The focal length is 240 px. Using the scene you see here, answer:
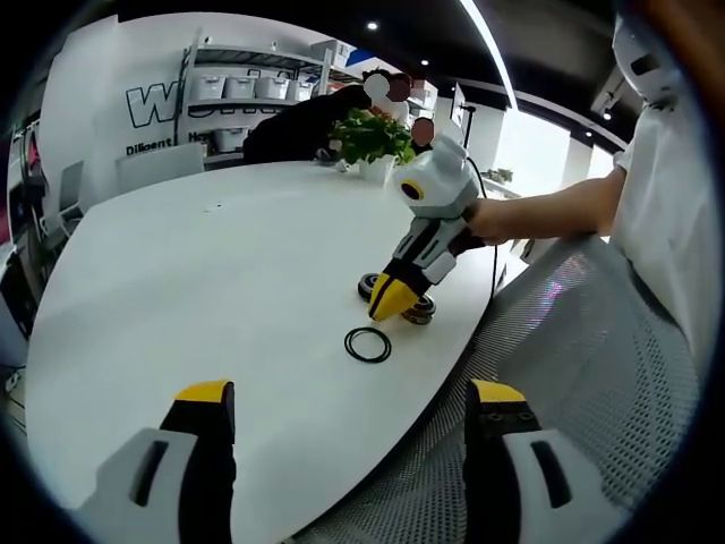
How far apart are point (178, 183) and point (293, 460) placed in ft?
3.370

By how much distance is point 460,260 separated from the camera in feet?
1.443

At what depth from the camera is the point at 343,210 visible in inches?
22.49

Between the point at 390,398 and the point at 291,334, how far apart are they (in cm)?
11.5

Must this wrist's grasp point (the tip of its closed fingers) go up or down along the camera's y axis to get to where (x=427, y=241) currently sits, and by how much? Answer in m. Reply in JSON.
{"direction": "up", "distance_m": 0.096}

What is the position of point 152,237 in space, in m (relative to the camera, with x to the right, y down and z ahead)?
(-0.414, -0.077, 0.348)

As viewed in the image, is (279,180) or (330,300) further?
(279,180)

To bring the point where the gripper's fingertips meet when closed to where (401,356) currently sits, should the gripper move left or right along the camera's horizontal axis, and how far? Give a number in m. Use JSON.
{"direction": "right", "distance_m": 0.041}

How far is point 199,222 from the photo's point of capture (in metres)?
0.420

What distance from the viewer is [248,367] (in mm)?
189

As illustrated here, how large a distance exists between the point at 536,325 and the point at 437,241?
151 mm

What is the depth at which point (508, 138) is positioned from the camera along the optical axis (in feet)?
12.984

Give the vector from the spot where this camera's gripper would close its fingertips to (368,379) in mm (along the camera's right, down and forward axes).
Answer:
(7, 35, 87)

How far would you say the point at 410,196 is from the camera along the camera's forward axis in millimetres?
238

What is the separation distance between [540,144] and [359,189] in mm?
5511

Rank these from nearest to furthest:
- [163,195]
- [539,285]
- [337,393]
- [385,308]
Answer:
1. [337,393]
2. [385,308]
3. [539,285]
4. [163,195]

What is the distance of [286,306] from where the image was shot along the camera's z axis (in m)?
0.265

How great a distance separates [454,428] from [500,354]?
0.372ft

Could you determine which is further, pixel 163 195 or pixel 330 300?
pixel 163 195

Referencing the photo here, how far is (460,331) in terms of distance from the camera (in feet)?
0.887

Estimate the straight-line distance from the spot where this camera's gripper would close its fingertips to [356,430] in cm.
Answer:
7.6

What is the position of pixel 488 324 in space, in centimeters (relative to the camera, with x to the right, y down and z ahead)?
(18.9, 7.1, 30.3)

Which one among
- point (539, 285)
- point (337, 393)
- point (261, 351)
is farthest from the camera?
point (539, 285)

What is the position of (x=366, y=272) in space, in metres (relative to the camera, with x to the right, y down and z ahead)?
(0.013, -0.005, 0.351)

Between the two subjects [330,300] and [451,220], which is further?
[330,300]

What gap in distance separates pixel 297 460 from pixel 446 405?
145 millimetres

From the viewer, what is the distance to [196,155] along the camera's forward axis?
85.3 cm
